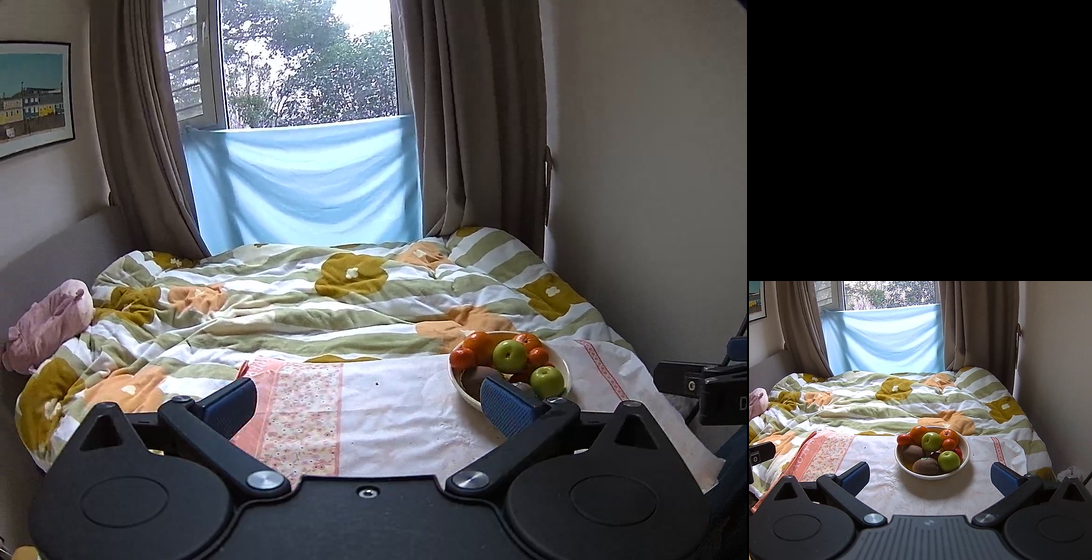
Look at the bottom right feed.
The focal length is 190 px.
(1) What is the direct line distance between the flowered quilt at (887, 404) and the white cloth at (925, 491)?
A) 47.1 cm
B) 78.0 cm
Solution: B) 78.0 cm
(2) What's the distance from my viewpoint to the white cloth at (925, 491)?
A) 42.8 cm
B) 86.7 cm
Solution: A) 42.8 cm
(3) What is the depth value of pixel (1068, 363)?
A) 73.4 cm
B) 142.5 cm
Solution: A) 73.4 cm
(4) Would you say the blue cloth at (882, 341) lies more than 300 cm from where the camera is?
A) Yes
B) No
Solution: B) No
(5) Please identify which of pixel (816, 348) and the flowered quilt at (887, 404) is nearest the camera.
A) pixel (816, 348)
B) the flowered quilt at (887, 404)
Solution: B) the flowered quilt at (887, 404)
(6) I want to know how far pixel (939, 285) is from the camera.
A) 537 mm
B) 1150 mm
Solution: B) 1150 mm
